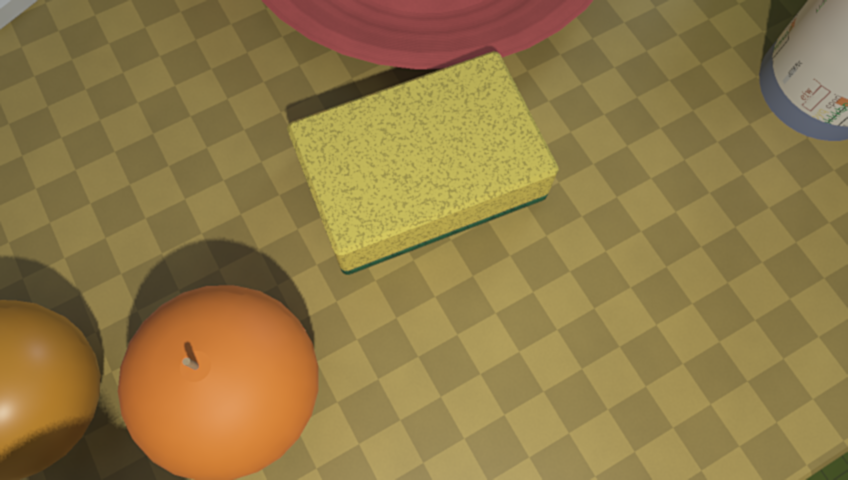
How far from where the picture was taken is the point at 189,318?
253 millimetres

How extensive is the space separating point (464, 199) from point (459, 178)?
0.01m

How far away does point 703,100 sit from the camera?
0.36 meters

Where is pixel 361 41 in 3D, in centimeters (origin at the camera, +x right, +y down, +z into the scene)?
(-3.1, -9.9, 34.9)

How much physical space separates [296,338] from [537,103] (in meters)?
0.18

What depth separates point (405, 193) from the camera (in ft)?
1.00

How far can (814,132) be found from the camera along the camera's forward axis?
0.35 m

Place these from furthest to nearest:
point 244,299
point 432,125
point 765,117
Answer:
point 765,117 → point 432,125 → point 244,299

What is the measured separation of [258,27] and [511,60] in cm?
13.5

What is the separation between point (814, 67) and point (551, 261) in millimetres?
147

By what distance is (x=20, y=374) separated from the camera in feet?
0.83

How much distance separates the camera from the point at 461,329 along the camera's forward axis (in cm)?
31.9

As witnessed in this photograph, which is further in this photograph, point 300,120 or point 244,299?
point 300,120

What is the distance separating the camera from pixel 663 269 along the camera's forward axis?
1.077 feet

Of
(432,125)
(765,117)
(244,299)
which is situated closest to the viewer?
(244,299)

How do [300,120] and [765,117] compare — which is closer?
[300,120]

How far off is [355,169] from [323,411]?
10.7 centimetres

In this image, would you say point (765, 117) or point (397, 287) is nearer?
point (397, 287)

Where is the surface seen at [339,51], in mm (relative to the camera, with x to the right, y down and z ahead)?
(-41, -92, 341)

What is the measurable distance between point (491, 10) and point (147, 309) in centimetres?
22.7

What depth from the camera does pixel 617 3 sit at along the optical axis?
1.240 ft

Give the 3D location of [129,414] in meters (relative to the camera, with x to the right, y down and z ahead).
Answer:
(-0.105, 0.062, 0.250)

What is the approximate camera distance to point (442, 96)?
321 millimetres
